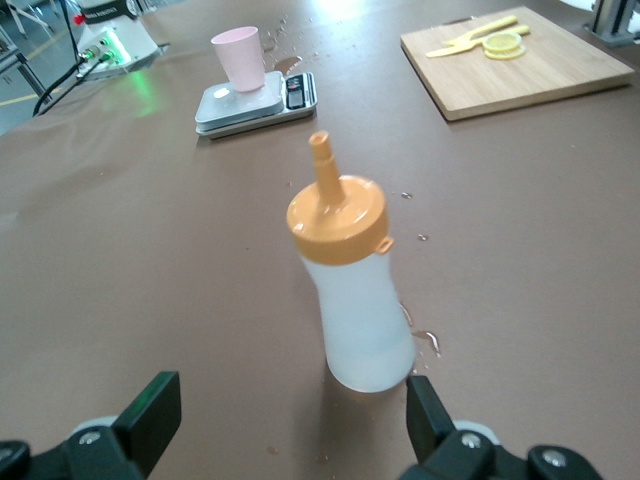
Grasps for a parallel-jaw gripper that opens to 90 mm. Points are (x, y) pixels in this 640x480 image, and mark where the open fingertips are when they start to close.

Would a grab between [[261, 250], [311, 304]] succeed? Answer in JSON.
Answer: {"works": false, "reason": "slips"}

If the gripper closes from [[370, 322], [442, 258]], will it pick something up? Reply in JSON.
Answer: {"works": false, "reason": "misses"}

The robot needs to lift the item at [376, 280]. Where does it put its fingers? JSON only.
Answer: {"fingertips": [[278, 204], [387, 192]]}

